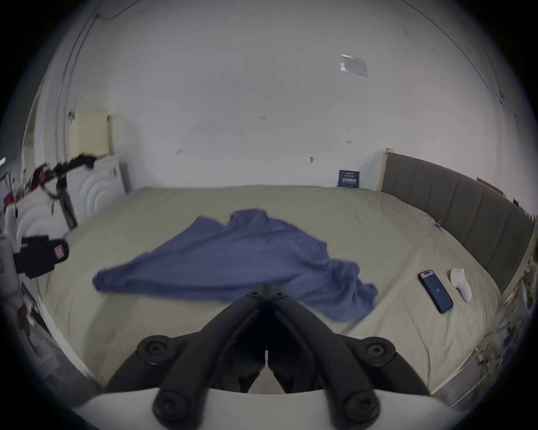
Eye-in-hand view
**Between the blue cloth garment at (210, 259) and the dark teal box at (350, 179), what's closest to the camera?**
the blue cloth garment

